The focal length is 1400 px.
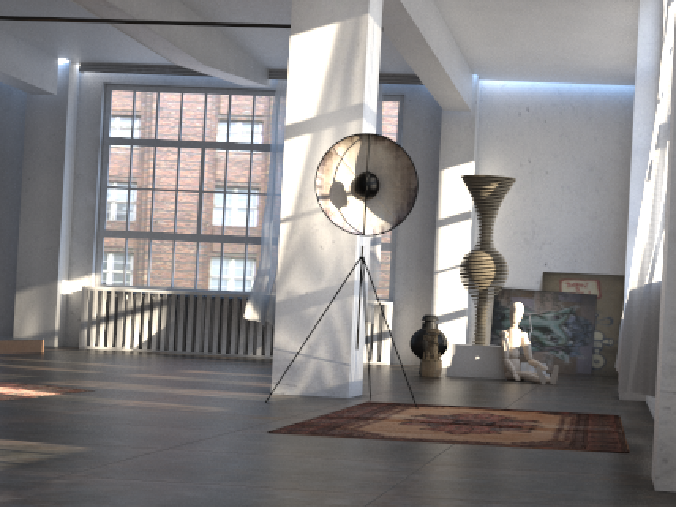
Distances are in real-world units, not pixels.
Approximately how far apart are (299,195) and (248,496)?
620 cm

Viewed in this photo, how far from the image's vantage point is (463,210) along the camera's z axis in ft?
62.2

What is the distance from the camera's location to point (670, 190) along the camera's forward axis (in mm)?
5182

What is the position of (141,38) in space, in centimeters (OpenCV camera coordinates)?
(-208, -229, 1551)

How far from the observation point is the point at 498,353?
15692 mm

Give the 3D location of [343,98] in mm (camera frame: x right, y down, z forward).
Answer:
(50, -1155, 10601)

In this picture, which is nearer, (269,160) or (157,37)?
(157,37)

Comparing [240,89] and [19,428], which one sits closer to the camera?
[19,428]

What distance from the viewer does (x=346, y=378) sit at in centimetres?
1047

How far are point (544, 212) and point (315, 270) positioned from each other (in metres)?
9.08

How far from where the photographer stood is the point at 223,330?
19534mm

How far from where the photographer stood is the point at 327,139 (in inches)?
418

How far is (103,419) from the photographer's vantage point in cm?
749

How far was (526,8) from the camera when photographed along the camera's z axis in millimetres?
14791

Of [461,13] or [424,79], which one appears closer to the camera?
[461,13]

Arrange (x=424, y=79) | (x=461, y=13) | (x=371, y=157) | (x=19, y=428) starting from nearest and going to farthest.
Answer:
(x=19, y=428), (x=371, y=157), (x=461, y=13), (x=424, y=79)

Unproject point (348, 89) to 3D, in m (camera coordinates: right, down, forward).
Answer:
(0.08, -1.22, 10.59)

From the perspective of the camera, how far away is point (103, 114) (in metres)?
20.4

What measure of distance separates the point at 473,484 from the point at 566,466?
0.92 m

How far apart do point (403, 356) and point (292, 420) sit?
37.8 ft

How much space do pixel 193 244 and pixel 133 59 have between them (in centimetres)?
264

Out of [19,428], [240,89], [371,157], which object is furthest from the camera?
[240,89]

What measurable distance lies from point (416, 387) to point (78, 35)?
7857 millimetres
